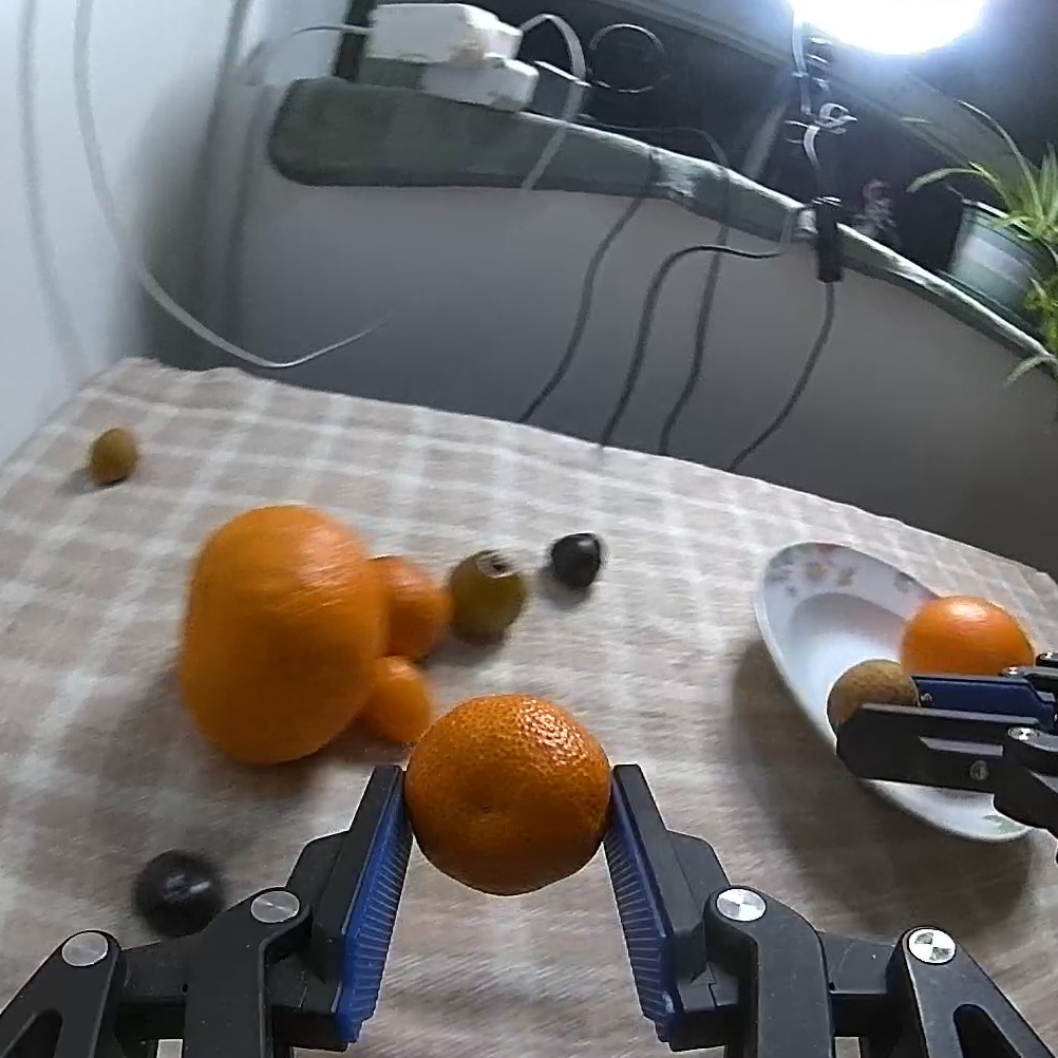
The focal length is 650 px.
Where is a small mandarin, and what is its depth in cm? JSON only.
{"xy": [508, 794], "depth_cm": 10.2}
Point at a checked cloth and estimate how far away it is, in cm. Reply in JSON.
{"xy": [15, 718], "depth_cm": 16.4}
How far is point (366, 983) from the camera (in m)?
0.074
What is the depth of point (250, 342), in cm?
48.4
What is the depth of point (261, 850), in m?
0.163
